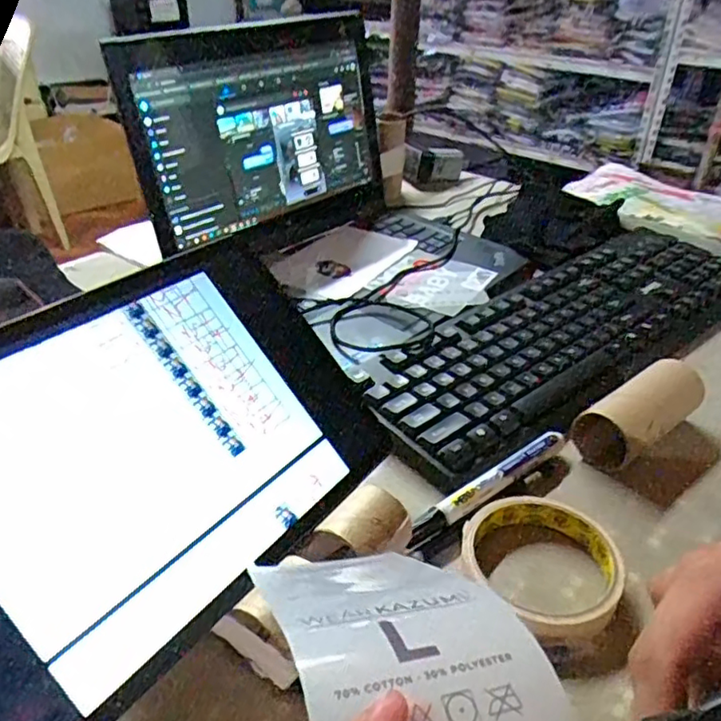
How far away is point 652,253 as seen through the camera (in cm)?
62.7

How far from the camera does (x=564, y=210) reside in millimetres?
757

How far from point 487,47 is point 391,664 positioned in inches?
90.97

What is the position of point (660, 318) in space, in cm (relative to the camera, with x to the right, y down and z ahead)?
(26.4, -3.6, 54.1)

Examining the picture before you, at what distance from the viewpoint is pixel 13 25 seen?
179.8 centimetres

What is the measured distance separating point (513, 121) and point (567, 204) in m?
1.902

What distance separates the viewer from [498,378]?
1.520 ft

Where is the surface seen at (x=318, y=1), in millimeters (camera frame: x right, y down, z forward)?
(-160, -1387, 2406)

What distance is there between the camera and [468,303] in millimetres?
580

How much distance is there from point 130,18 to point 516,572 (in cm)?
258.4

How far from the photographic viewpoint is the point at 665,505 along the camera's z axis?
1.287ft

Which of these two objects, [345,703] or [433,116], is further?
[433,116]

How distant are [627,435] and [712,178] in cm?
251.8

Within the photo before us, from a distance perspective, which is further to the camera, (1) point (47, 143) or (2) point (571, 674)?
(1) point (47, 143)

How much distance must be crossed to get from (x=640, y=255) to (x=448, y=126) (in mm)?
2077

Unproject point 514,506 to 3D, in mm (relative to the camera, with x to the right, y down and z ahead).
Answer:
(93, 88, 371)

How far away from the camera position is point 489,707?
182 mm

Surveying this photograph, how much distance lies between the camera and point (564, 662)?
0.303 m

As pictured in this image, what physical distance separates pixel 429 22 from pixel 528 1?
354 mm

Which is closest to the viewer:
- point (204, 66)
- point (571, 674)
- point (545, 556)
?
point (571, 674)

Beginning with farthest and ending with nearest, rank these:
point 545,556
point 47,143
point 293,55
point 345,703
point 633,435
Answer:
point 47,143, point 293,55, point 633,435, point 545,556, point 345,703

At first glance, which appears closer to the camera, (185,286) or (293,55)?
(185,286)

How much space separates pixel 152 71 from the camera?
1.696 feet
